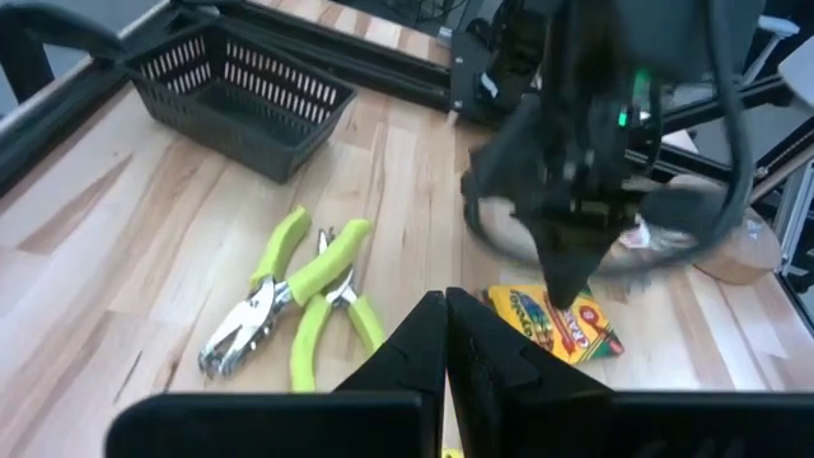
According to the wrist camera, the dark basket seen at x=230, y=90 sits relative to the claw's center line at 4.9 cm up.
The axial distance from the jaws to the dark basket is 32.8 cm.
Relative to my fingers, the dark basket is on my left.
